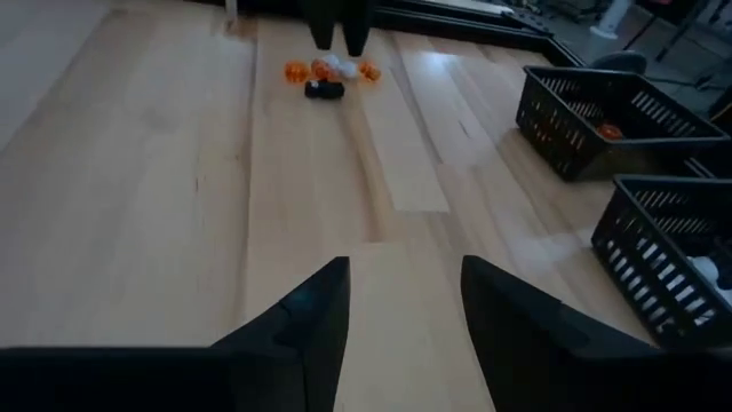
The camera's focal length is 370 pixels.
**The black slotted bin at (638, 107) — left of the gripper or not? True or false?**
False.

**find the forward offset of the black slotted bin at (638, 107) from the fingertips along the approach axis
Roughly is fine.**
About 0.29 metres.

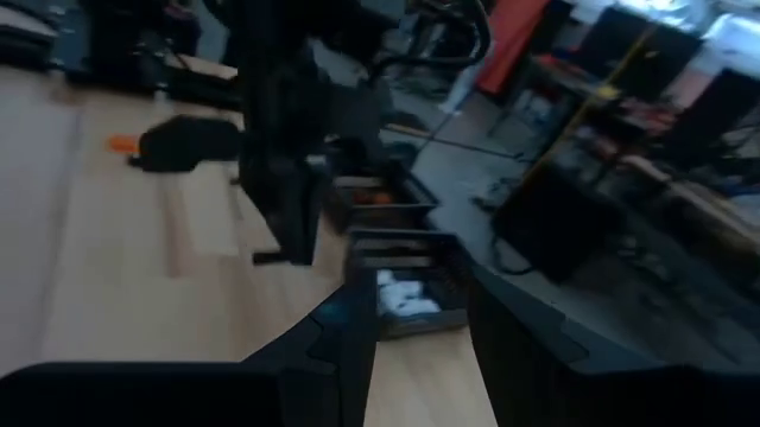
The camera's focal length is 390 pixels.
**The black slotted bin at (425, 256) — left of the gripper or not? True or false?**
False.

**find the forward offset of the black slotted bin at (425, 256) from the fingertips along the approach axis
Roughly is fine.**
About 0.32 metres.

